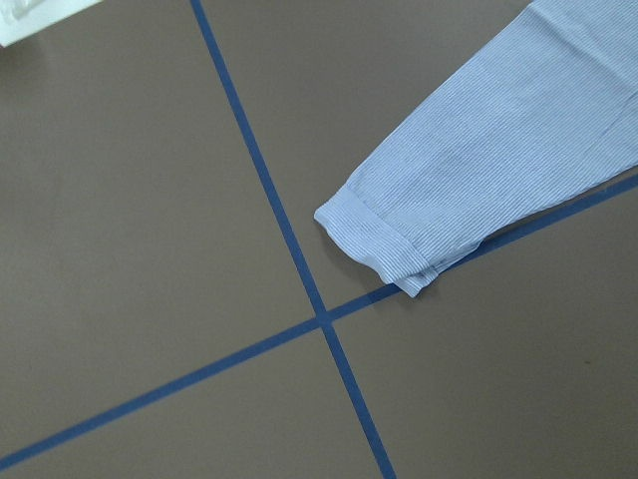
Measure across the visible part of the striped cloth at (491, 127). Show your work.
Real span ≈ 15.0 cm
Endpoints: (448, 80), (560, 202)
Span in pixels = √((560 − 448)² + (202 − 80)²) = 166 px
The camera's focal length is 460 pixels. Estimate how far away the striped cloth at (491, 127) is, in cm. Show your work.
Depth = focal length × real span / span in pixels = 460 × 15.0 / 166 = 41.6 cm
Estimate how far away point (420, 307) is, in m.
0.40
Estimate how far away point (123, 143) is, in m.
0.46
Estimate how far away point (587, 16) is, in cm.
43.2
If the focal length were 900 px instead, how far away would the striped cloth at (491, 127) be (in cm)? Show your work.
Depth = focal length × real span / span in pixels = 900 × 15.0 / 166 = 81.3 cm
